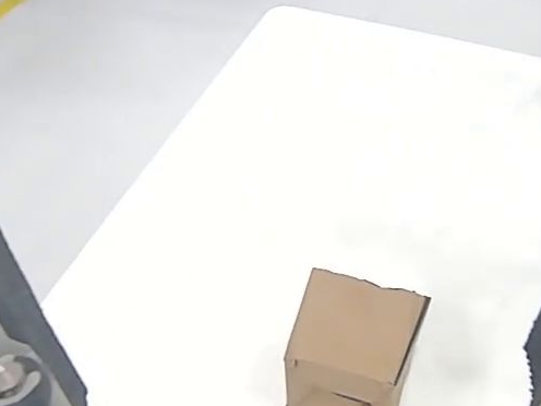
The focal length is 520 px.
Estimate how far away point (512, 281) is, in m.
0.480
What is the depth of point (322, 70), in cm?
68.7
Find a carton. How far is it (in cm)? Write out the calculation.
Pixel: (355, 354)
Edges: (290, 337), (406, 370)
Apparent size = sqrt((406 - 290)**2 + (370 - 337)**2) = 121 px
Actual size ~ 7.5 cm
Depth = focal length * actual size / apparent size = 520 * 7.5 / 121 = 32.2 cm
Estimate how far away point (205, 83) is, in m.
1.720
